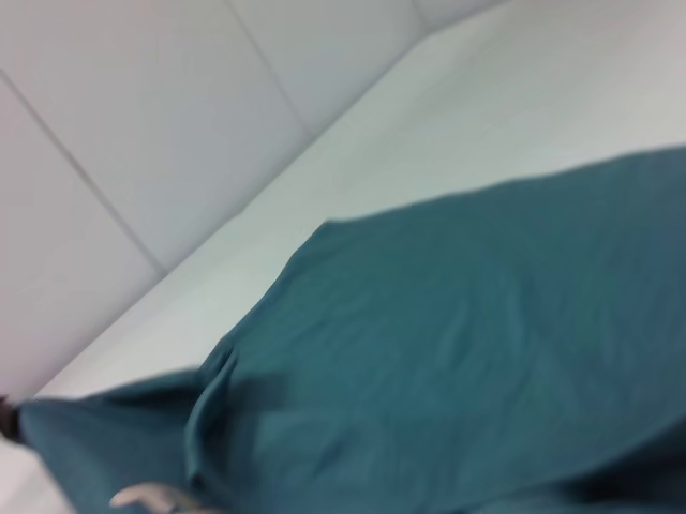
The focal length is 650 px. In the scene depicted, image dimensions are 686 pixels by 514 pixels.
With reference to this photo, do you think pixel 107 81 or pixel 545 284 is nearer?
pixel 545 284

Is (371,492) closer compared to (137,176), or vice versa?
(371,492)

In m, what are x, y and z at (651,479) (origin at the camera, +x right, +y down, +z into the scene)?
(0.141, 0.103, 0.306)

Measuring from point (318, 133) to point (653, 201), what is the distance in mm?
870

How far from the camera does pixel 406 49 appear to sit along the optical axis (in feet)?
4.478

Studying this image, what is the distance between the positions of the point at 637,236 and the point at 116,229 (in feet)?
2.639

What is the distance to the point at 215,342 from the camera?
2.308ft

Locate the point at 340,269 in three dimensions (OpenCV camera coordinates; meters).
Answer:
(-0.009, 0.011, 0.658)

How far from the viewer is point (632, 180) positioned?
0.484 m

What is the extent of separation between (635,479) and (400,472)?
0.132 metres

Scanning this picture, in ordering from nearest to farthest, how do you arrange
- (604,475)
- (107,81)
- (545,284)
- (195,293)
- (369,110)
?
(604,475) < (545,284) < (195,293) < (107,81) < (369,110)

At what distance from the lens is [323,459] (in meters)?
0.429

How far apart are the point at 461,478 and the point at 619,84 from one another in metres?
0.447

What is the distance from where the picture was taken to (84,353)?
0.956 metres

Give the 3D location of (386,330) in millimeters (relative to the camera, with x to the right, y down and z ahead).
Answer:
(30, 58, 522)

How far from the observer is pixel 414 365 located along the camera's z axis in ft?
1.515

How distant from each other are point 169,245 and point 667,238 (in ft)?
2.704

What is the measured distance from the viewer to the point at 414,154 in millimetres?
819

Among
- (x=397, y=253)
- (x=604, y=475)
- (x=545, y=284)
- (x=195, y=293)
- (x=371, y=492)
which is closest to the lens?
(x=604, y=475)

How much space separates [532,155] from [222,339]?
0.356 m

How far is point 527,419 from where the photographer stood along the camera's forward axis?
14.50 inches

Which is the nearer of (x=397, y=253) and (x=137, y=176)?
(x=397, y=253)

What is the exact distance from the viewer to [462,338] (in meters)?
0.457
